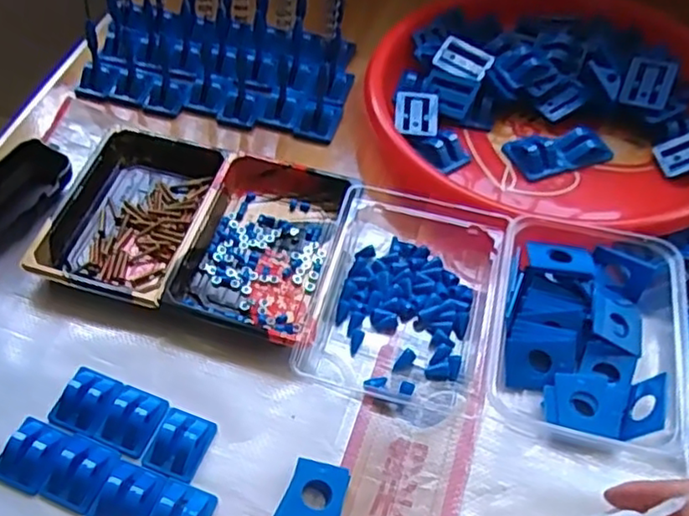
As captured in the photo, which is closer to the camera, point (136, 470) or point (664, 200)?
point (136, 470)

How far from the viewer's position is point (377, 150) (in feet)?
1.870

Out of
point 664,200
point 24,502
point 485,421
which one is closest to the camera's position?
point 24,502

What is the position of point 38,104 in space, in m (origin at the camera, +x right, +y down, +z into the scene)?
(-0.290, -0.142, 0.595)

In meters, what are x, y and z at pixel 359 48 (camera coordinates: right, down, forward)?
(0.008, -0.202, 0.692)

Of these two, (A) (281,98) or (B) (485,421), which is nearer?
(B) (485,421)

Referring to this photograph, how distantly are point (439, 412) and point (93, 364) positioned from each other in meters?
0.234

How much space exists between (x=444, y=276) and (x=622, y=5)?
0.354m

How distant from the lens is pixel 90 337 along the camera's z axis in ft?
1.393

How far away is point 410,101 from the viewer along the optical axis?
0.594 meters

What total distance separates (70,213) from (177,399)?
7.26 inches

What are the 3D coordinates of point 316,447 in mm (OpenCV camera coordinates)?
(-19, 121, 390)

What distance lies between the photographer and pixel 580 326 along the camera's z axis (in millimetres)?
451

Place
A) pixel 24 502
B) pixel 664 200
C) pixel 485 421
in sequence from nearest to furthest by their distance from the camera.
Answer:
pixel 24 502 → pixel 485 421 → pixel 664 200

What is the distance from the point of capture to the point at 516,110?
2.024 ft

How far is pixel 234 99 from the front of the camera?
589 millimetres

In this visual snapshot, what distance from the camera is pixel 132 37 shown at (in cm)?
62.9

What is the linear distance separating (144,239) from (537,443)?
1.032ft

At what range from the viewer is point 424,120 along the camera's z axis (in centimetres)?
58.2

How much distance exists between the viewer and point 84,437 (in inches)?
14.68

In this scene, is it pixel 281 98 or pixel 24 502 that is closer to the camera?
pixel 24 502

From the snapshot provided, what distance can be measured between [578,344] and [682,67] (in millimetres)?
301

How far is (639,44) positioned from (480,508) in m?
0.452
